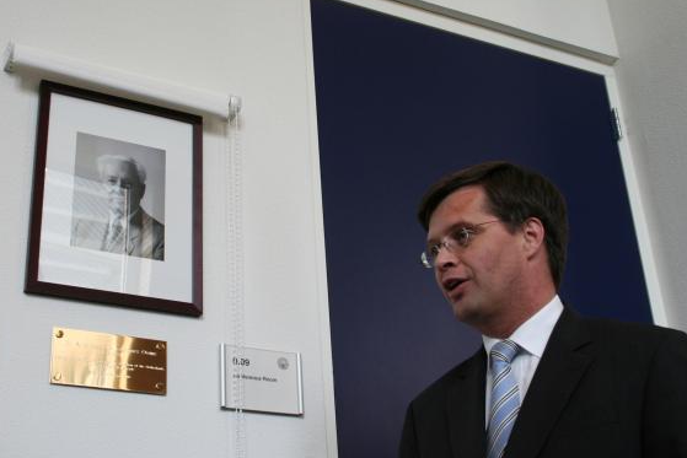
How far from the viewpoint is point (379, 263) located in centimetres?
239

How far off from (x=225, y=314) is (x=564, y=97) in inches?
55.4

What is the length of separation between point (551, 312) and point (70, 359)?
898 mm

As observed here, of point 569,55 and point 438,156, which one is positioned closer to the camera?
point 438,156

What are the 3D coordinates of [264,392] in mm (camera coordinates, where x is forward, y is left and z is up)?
(2051, 159, -331)

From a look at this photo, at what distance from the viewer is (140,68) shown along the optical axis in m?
2.25

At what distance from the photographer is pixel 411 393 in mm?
2286

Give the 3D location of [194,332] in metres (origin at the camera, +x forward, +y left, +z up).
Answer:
(2.04, 0.30, -0.21)

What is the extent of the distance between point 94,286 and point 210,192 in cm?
37

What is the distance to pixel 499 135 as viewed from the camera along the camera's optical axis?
9.15ft

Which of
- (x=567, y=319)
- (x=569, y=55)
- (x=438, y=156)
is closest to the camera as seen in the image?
(x=567, y=319)

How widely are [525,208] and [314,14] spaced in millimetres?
939

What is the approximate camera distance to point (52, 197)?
1.99 m

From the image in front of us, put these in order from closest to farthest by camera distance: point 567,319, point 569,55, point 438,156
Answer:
point 567,319 < point 438,156 < point 569,55

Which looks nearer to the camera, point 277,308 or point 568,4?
point 277,308

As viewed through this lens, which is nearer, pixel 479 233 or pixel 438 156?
pixel 479 233

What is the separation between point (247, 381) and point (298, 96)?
2.50 feet

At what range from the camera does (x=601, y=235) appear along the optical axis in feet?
9.28

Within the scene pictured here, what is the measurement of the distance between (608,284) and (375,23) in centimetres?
95

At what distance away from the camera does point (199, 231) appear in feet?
7.00

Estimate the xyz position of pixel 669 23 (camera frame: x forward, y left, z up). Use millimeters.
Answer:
(2951, -946, 596)

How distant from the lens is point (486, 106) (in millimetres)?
2814

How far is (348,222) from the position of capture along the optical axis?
240cm
